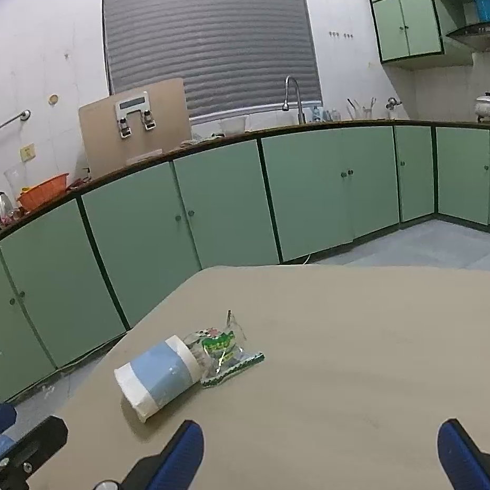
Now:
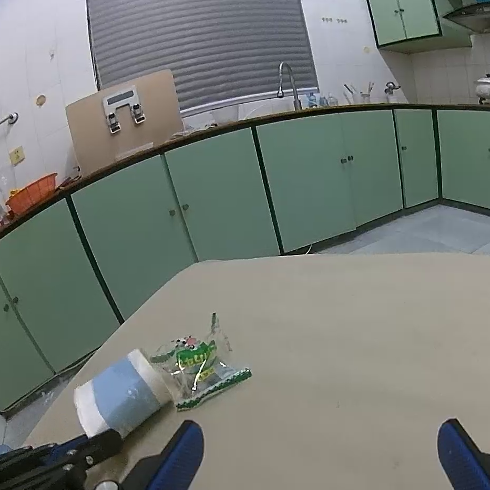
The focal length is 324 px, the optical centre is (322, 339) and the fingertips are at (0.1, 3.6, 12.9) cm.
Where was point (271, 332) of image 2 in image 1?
[279, 327]
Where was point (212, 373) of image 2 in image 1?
[232, 357]
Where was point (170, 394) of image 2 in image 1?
[199, 373]
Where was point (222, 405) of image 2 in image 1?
[232, 393]
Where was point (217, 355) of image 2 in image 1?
[236, 343]
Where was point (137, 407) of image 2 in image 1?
[176, 382]
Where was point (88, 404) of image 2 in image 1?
[129, 379]
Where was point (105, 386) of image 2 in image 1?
[144, 366]
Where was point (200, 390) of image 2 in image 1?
[223, 370]
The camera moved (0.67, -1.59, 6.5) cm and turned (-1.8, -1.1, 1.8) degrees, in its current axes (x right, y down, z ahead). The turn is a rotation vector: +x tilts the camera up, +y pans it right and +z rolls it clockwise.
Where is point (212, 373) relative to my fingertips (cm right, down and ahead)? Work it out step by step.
Same point in image 1: (232, 357)
Lens distortion: too large to triangulate
Depth ~ 25.1 cm
Right of the camera ~ -9.0 cm
Down from the camera ~ 2.7 cm
Offset = (right, down, depth) - fingertips = (-9.0, 2.7, 25.1) - (0.1, 3.6, 12.9) = (-9.1, -0.9, 12.2) cm
If I closed now, would that point be between the fingertips? no
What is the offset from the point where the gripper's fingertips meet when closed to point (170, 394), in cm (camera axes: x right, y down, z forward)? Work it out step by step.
Same point in image 1: (199, 373)
Lens distortion: too large to triangulate
Depth ~ 22.7 cm
Right of the camera ~ -11.7 cm
Down from the camera ~ 4.2 cm
Offset = (right, down, depth) - fingertips = (-11.7, 4.2, 22.7) - (0.1, 3.6, 12.9) = (-11.8, 0.6, 9.8) cm
If I closed now, would that point be between the fingertips? no
